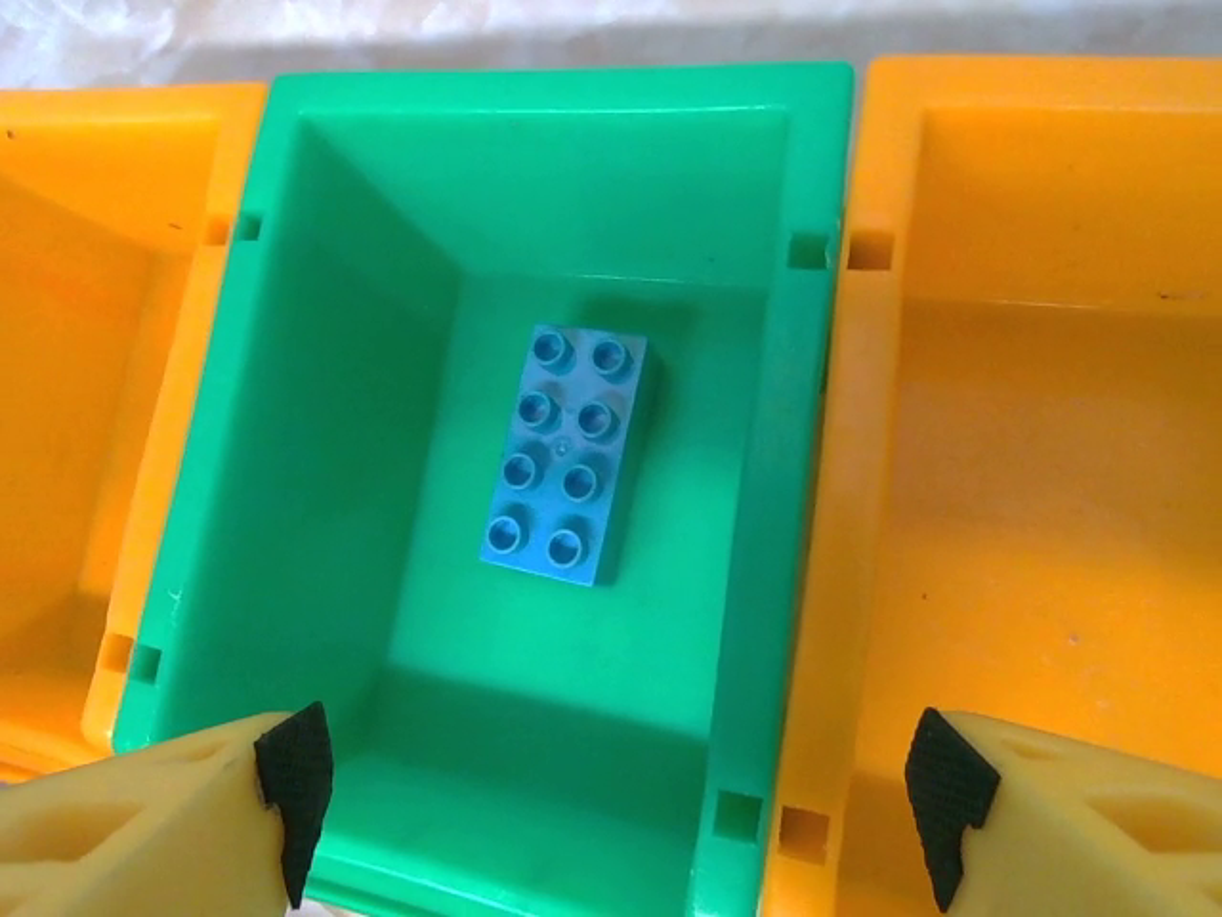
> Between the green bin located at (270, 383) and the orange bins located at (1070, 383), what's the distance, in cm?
18.3 cm
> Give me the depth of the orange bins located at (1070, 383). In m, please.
0.178 m
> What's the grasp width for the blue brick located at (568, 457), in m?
0.032 m
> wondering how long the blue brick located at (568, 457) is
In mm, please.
63 mm
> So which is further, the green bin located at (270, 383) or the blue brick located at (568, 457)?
the blue brick
